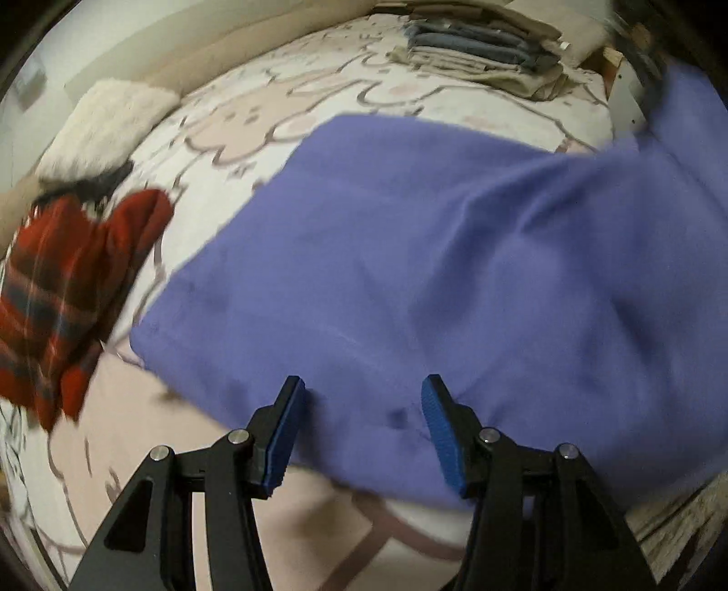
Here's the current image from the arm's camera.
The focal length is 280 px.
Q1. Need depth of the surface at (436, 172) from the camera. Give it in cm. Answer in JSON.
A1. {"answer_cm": 18.5}

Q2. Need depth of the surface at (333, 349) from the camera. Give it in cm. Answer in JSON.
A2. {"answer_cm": 14.3}

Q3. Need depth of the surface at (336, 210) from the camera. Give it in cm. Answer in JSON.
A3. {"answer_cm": 19.1}

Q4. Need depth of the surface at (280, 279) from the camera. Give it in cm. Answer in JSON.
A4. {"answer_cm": 17.1}

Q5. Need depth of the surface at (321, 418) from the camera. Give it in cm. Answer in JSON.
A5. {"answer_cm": 12.7}

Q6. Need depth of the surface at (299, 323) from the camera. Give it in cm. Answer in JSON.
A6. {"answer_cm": 15.5}

